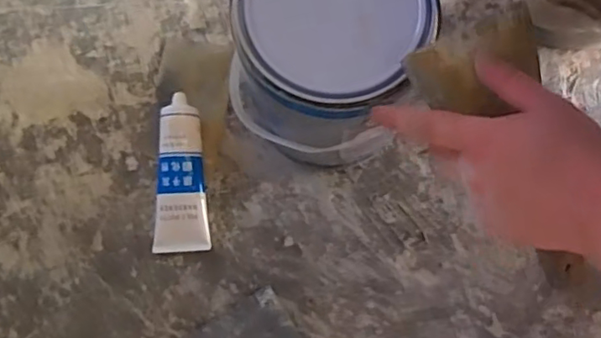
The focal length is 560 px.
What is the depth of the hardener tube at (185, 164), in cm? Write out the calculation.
Edge pixels: (182, 93), (181, 254)
Real span: about 15.2 cm
Span in pixels = sqrt((182 - 181)^2 + (254 - 93)^2) = 161 px
Distance = focal length * real span / span in pixels = 560 * 15.2 / 161 = 52.9 cm
